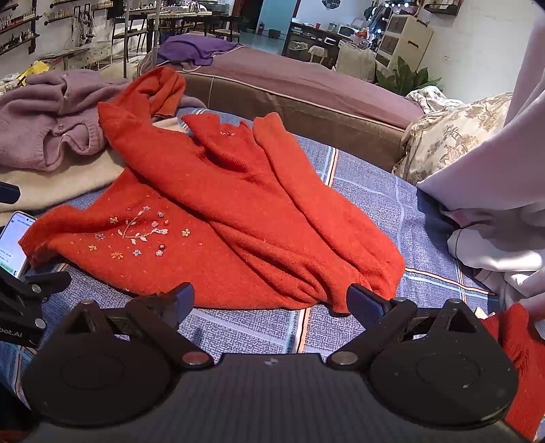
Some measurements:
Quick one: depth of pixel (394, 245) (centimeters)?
33 cm

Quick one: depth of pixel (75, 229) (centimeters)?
22 cm

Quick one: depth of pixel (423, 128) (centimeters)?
79 cm

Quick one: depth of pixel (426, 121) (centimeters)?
79 cm

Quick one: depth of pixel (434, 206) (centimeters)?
46 cm

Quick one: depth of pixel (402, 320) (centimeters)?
7 cm

